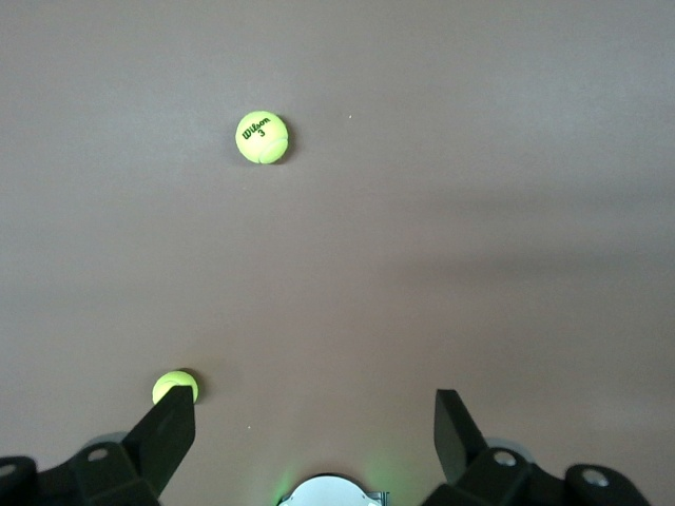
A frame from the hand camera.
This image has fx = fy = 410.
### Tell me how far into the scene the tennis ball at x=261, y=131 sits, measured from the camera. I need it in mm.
520 millimeters

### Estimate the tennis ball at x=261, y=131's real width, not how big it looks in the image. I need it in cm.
6.6 centimeters

